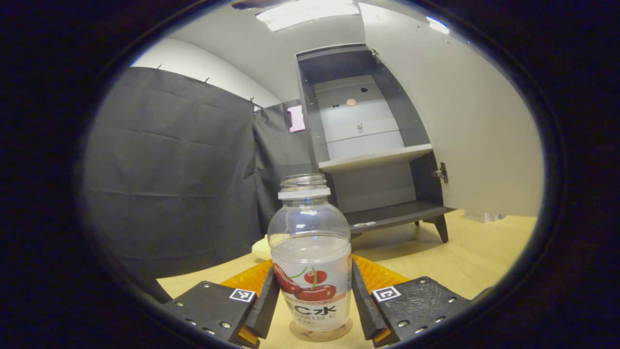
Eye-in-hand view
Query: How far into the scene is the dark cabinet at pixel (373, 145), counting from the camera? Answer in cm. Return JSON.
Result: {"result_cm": 55.6}
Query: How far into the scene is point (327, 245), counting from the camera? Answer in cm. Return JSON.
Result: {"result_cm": 9.1}
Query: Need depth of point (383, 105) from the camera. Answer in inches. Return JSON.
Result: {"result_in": 21.7}
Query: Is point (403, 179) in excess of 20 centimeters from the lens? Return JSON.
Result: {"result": true}
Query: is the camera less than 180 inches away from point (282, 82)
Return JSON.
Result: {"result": true}
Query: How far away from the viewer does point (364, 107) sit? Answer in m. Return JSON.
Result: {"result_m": 0.576}
